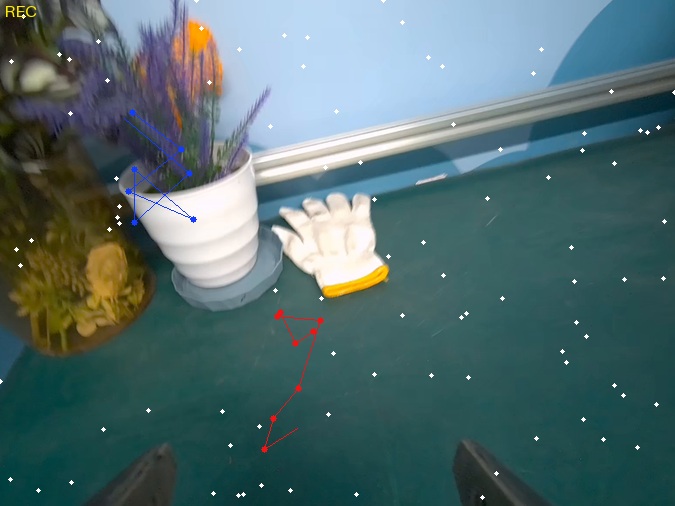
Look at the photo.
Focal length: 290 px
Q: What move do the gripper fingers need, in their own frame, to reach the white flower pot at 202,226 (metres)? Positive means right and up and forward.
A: (-0.100, 0.003, 0.178)
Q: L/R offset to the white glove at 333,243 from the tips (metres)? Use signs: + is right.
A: 0.018
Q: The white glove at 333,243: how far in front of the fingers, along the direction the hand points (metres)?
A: 0.238
